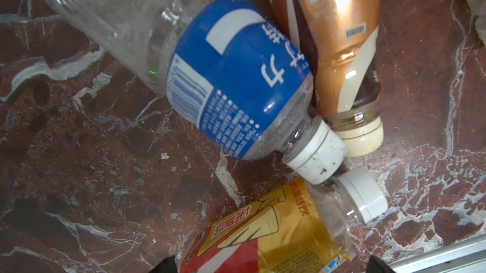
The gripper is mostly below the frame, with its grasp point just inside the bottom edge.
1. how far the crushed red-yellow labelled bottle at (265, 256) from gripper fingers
0.8 centimeters
